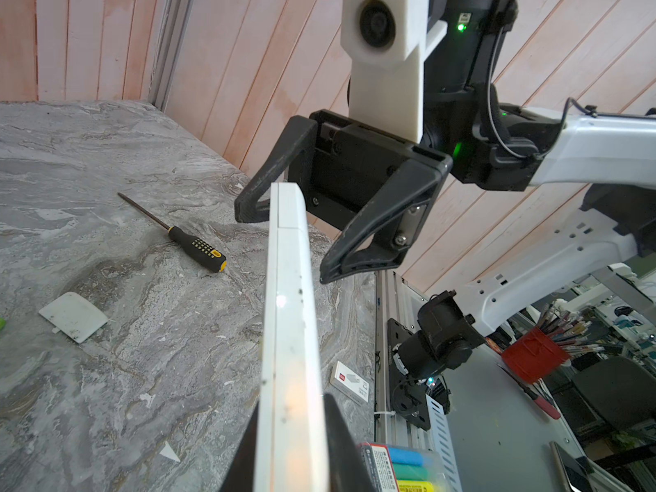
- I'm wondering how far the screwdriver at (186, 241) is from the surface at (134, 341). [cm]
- They're about 15.1 cm apart.
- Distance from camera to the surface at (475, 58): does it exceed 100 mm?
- Yep.
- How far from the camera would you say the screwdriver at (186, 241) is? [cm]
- Roughly 37.6 cm.
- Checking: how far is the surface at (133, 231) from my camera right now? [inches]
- About 13.9 in.
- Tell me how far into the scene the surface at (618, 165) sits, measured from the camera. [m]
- Somewhere near 0.323 m.
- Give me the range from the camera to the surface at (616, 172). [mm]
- It's about 330 mm away.
